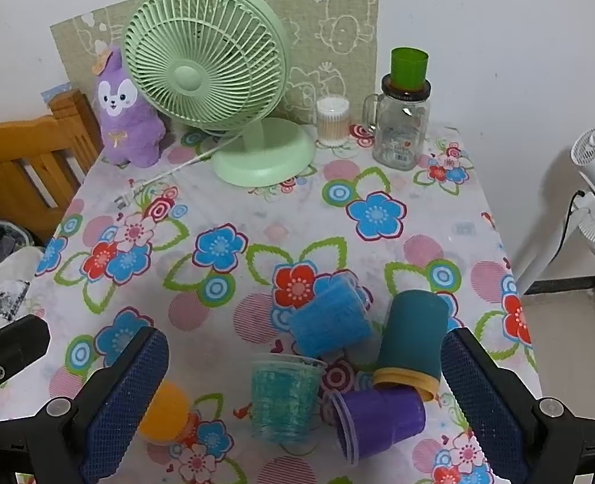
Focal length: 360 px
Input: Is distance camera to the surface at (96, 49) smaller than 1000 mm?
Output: yes
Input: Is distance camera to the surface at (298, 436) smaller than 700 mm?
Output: yes
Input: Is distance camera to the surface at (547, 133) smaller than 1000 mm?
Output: yes
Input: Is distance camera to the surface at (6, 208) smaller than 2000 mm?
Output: yes
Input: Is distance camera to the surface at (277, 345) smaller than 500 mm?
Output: yes
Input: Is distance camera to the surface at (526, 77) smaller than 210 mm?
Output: no
